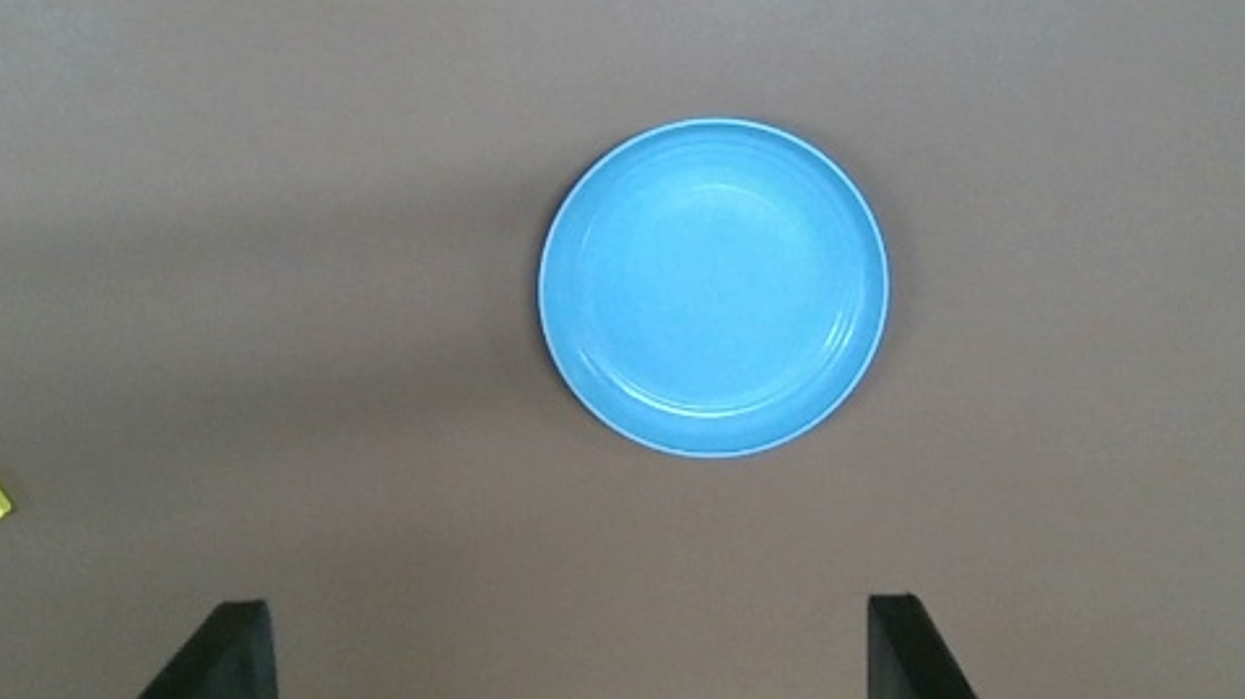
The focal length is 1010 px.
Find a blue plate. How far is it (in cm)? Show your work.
Pixel: (713, 292)
Opposite edges: (590, 411), (835, 166)
Span in pixels = sqrt((835 - 590)**2 + (411 - 166)**2) = 346 px
Physical span ~ 19.8 cm
Distance = focal length * physical span / span in pixels = 1010 * 19.8 / 346 = 57.8 cm
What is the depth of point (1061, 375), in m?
0.601
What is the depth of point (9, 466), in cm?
61.6
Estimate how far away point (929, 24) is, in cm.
56.0
